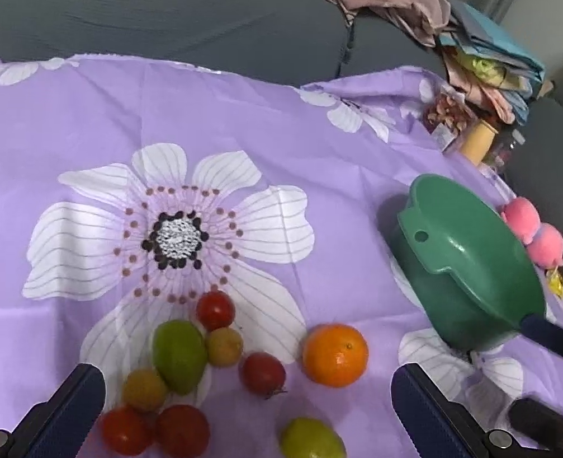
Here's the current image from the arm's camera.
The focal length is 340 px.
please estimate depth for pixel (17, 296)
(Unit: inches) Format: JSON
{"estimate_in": 6.4}

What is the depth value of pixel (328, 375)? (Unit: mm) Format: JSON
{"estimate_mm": 208}

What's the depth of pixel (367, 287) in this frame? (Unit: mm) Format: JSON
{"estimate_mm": 280}

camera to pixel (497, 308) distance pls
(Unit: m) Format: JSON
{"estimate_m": 0.349}

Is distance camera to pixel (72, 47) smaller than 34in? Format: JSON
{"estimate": true}

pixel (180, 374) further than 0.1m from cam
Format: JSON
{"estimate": true}

